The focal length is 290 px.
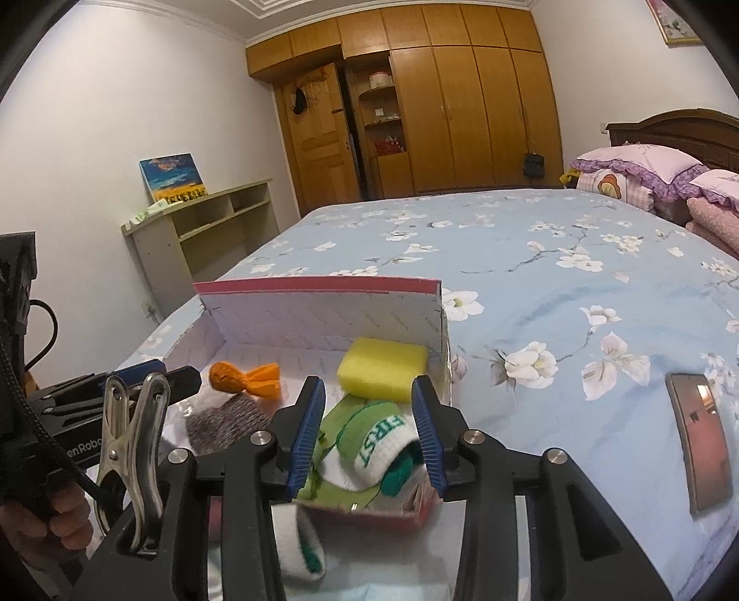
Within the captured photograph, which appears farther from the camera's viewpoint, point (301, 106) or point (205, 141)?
point (301, 106)

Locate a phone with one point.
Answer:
(702,444)

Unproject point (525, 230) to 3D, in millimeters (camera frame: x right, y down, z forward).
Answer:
(375, -193, 591)

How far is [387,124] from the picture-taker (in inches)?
104.30

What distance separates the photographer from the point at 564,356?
228 mm

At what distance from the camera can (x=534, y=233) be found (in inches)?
22.22

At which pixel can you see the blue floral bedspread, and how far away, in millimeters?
(554, 287), 348 millimeters

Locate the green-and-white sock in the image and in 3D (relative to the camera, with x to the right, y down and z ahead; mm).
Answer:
[379, 444], at (6, 80, 157)

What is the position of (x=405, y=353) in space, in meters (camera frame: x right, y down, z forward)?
(0.030, 0.036, 0.236)

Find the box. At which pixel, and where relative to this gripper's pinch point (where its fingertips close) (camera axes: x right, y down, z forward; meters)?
(319,285), offset (-0.045, -0.059, 0.115)

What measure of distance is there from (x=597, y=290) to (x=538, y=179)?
8.882 ft

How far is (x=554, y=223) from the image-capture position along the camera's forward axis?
0.62 metres

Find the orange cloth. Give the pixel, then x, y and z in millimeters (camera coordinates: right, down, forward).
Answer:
(245, 377), at (-110, 59, 229)

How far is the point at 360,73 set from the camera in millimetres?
2386

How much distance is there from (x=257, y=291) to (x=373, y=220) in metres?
0.65

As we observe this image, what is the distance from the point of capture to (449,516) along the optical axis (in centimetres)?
14.2

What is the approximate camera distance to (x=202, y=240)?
1662mm

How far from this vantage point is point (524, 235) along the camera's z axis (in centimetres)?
56.1

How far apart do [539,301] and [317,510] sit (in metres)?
0.34

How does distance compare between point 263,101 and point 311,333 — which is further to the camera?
point 263,101

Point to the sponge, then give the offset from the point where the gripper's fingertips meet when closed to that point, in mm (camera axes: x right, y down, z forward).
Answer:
(384, 365), offset (10, 8, 100)

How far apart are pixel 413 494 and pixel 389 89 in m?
3.19

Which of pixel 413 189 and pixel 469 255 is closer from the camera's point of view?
pixel 469 255
